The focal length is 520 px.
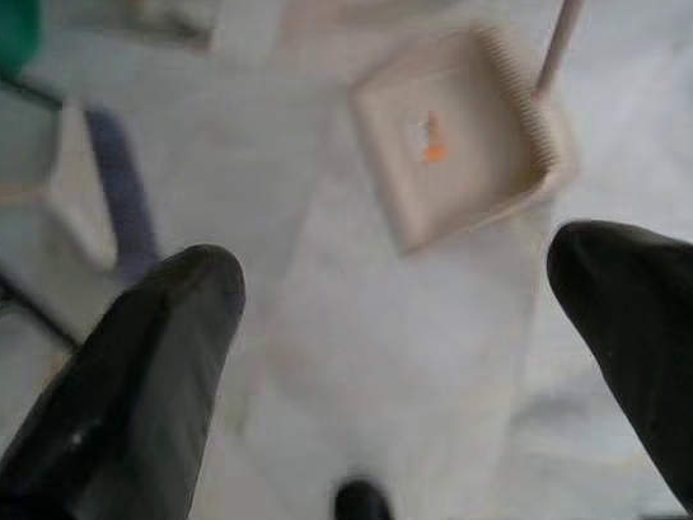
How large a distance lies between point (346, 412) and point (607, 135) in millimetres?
487

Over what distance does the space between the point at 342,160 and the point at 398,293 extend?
8.04 inches

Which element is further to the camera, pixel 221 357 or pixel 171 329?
pixel 221 357

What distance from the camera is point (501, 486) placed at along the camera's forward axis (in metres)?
0.610

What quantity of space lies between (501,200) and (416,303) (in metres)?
0.169

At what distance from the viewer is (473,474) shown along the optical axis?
61.6 cm

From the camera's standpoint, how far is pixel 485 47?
0.640 m

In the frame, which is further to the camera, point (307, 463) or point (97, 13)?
point (97, 13)

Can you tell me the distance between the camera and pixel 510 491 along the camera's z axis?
607 millimetres

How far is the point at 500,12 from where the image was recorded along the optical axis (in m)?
0.738

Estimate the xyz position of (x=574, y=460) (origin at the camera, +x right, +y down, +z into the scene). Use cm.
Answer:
(26.4, 23.3, 60.3)

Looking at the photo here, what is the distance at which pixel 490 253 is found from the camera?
0.657 metres

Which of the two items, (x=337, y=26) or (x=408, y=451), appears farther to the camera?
(x=337, y=26)

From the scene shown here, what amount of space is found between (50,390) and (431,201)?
0.634 m

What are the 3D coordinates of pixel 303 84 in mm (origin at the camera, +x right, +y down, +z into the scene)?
(-65, -266, 777)

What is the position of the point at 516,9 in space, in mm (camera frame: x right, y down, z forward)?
(245, -361, 733)

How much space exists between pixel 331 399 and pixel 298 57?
19.98 inches

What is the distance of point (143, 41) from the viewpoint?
0.824 m

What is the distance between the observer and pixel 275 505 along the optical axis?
64.0cm

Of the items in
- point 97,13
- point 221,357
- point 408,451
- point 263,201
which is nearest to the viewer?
point 221,357

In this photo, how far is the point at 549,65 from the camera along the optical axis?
532 mm

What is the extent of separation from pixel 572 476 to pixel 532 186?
0.340 metres

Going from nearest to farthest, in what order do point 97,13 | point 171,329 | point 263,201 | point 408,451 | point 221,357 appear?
point 171,329, point 221,357, point 408,451, point 263,201, point 97,13
